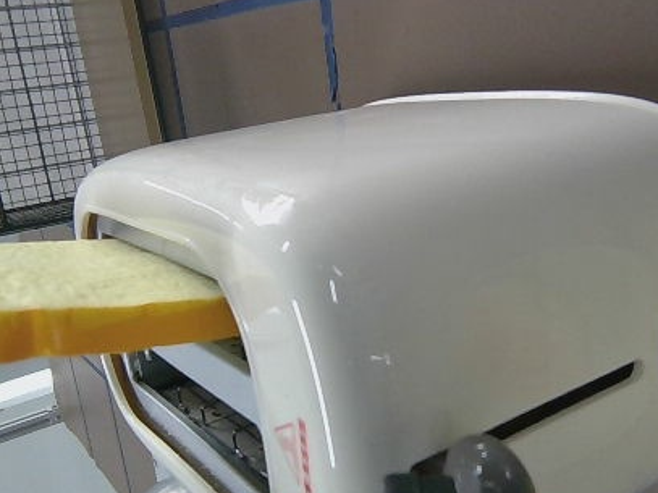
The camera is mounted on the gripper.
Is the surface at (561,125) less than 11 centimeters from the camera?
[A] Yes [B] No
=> B
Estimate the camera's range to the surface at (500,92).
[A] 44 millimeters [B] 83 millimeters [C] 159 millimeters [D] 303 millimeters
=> D
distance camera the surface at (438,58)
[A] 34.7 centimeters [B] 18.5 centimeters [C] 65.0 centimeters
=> A
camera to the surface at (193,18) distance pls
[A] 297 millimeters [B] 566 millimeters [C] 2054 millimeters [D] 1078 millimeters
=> B
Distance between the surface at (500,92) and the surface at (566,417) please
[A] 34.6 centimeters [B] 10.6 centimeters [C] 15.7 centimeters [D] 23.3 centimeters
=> C
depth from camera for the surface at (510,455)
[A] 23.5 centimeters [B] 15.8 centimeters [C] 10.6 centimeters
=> B
